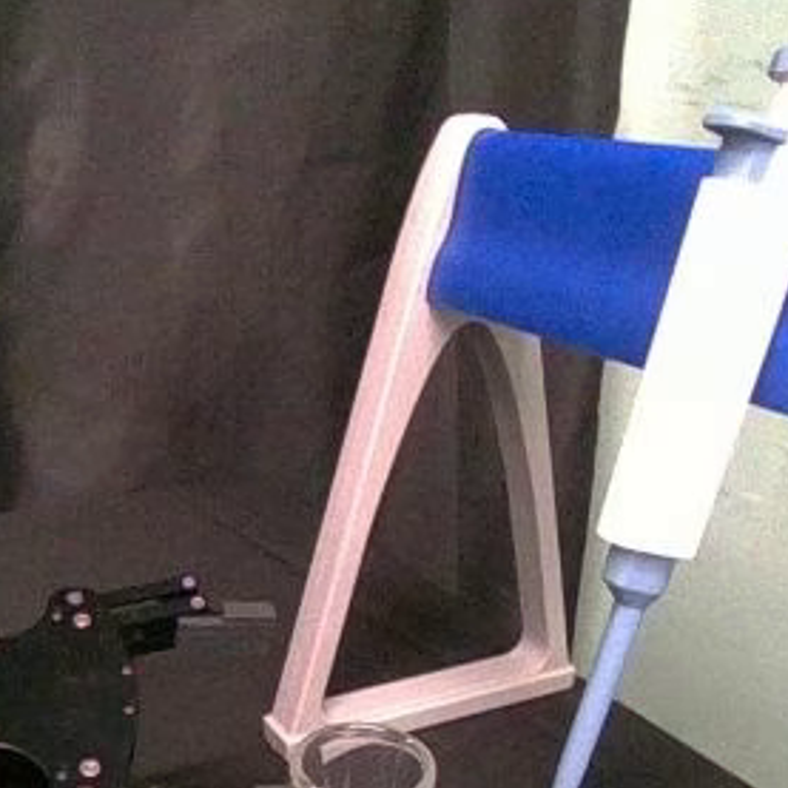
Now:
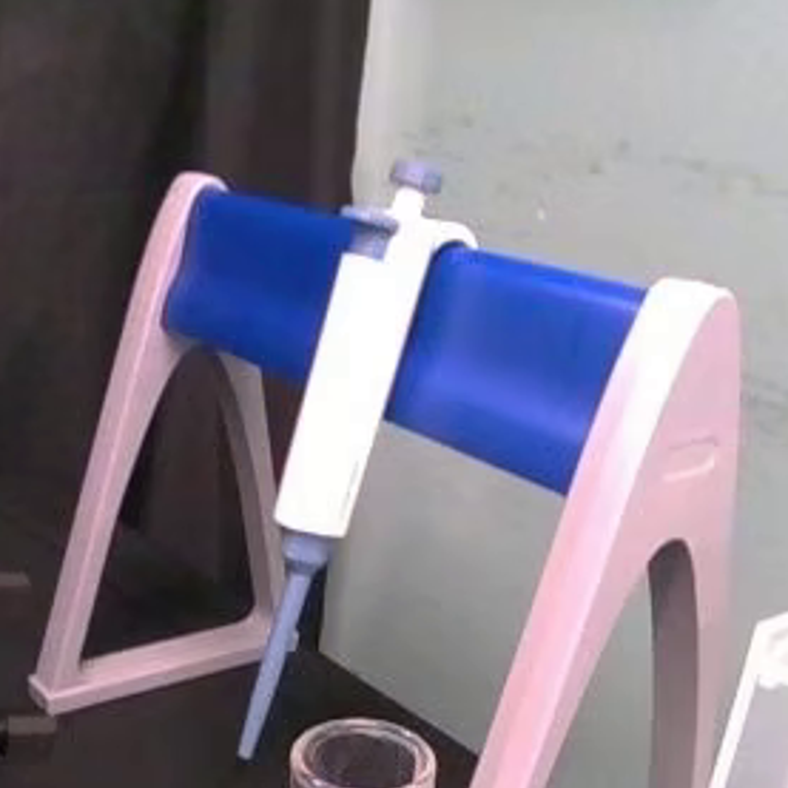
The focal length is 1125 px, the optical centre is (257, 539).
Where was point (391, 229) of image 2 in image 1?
[777, 138]
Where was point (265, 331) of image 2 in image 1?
[568, 296]
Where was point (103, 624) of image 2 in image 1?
[351, 655]
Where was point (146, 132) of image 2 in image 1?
[380, 98]
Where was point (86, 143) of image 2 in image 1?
[317, 116]
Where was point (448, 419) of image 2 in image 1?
out of view
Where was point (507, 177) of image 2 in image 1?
out of view
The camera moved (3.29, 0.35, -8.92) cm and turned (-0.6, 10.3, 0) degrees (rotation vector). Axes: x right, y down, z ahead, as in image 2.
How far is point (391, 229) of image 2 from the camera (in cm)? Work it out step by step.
Same point in image 1: (777, 138)
Lens distortion: small
Without the rotation = (777, 138) rotated by (0.6, -10.3, 0) degrees = (549, 150)
Disparity in x = 549 - 391 = 158 px
Pixels from centre = 549 - 257 = 292 px
Depth = (focal length * move right - pixels from centre * move ahead) / disparity = (1125 * 3.29 - 292 * (-8.92)) / 158 = (3701.25 - (-2604.64)) / 158 = 6305.89 / 158 = 39.9 cm
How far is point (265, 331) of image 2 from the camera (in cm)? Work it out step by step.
Same point in image 1: (568, 296)
Lens distortion: small
Without the rotation = (568, 296) rotated by (0.6, -10.3, 0) degrees = (359, 292)
Disparity in x = 359 - 265 = 94 px
Pixels from centre = 359 - 257 = 102 px
Depth = (focal length * move right - pixels from centre * move ahead) / disparity = (1125 * 3.29 - 102 * (-8.92)) / 94 = (3701.25 - (-909.84)) / 94 = 4611.09 / 94 = 49.1 cm
